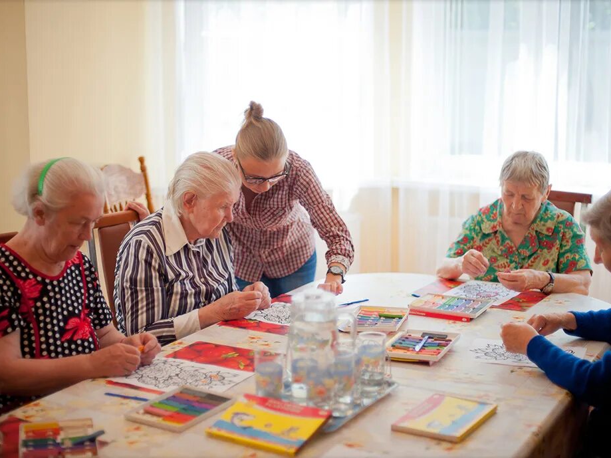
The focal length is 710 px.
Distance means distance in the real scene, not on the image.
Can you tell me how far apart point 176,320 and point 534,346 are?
100cm

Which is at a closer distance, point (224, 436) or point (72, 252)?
point (224, 436)

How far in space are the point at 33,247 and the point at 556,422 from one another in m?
1.28

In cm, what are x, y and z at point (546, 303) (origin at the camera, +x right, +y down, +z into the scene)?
(81, 25, 237)

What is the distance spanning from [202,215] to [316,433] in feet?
3.17

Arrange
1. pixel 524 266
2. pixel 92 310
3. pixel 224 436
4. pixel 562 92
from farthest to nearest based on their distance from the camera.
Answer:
pixel 562 92 → pixel 524 266 → pixel 92 310 → pixel 224 436

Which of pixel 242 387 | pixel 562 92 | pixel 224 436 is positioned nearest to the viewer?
pixel 224 436

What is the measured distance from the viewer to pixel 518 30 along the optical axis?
3.94 metres

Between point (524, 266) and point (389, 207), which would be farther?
point (389, 207)

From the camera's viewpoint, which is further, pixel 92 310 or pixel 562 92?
pixel 562 92

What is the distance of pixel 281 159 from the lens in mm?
2489

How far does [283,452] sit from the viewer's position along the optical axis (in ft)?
4.28

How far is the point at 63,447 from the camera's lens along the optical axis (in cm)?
133

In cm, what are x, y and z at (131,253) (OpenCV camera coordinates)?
(-51, 7, 209)

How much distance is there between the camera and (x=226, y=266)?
244 cm

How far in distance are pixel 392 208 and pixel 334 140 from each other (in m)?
0.57

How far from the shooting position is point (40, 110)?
3.88 m

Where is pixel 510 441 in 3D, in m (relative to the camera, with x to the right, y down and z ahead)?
(0.39, 0.41, 1.36)

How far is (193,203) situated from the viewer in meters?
2.17

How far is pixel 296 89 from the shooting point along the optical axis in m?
4.43

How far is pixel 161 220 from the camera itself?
7.16 feet

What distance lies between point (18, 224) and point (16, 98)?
0.68 metres

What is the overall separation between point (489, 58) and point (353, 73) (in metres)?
0.81
